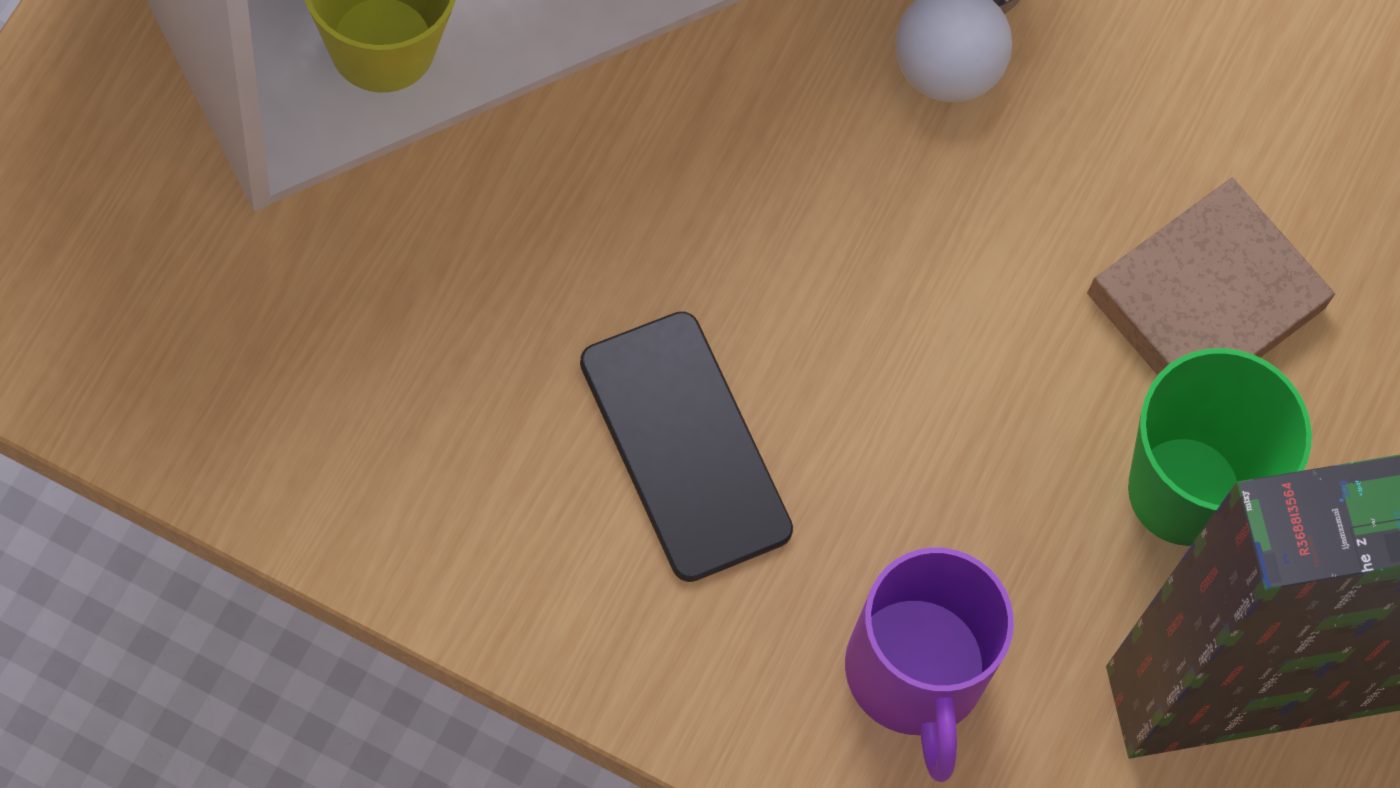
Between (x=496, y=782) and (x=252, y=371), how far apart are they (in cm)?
91.9

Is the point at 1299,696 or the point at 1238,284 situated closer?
the point at 1299,696

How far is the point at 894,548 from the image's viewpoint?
1.808 metres

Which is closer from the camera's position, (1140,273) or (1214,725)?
(1214,725)

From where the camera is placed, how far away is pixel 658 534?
1.793m

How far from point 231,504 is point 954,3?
0.492 m

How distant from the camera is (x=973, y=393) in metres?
1.843

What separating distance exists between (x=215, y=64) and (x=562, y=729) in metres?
0.399

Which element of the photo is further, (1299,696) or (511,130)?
(511,130)

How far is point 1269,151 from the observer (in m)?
1.910

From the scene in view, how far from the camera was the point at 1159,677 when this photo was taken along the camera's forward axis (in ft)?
5.531

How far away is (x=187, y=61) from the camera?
183.7 cm

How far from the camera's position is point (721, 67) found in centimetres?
190.2

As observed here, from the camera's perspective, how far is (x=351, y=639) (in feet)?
8.866

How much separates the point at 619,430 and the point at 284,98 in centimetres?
27.3

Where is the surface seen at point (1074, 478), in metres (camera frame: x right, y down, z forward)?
(0.209, 0.047, 1.830)

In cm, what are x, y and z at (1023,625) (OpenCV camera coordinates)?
(17.7, 12.7, 179.8)

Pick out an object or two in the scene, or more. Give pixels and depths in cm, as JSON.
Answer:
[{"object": "phone", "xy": [686, 446], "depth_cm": 181.1}, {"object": "cup", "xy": [1212, 438], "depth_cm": 183.1}]
